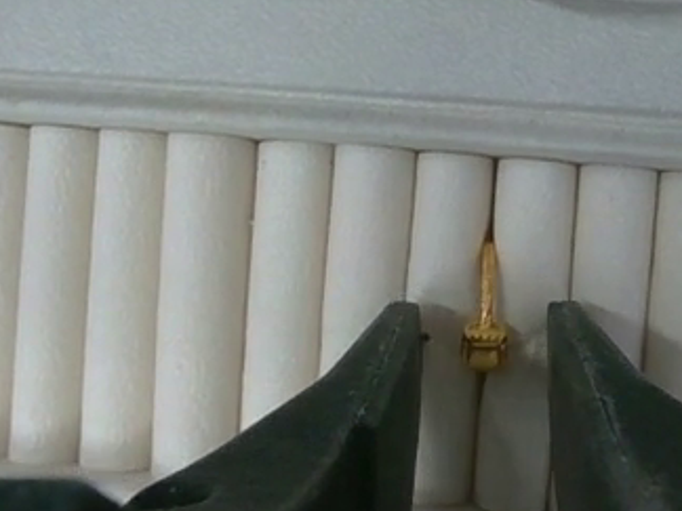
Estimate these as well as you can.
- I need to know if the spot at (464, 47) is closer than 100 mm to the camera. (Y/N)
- N
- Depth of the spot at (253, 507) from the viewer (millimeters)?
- 70 mm
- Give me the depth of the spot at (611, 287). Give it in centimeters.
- 14.4 cm
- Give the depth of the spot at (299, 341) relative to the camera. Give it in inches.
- 6.2 in
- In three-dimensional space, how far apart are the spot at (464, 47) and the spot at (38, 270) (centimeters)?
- 8.4 cm
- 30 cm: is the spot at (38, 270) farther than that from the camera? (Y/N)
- N
